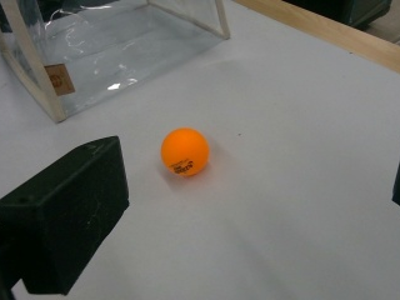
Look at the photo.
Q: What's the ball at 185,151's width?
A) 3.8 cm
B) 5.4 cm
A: A) 3.8 cm
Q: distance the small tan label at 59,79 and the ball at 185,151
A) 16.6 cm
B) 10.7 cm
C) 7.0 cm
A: A) 16.6 cm
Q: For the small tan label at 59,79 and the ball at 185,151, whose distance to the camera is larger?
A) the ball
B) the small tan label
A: B) the small tan label
